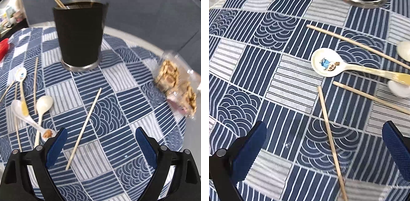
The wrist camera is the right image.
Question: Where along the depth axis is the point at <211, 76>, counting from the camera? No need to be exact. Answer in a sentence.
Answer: From the lens, the point at <211, 76> is about 23 centimetres away.

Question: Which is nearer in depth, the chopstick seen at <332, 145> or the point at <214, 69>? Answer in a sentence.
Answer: Looking at the chopstick seen at <332, 145> and the point at <214, 69>, the camera sits closer to the chopstick seen at <332, 145>.

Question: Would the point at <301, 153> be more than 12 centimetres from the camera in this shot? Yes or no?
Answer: Yes

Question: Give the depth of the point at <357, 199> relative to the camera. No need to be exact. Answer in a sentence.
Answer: Along the camera's viewing axis, the point at <357, 199> is 17 centimetres out.

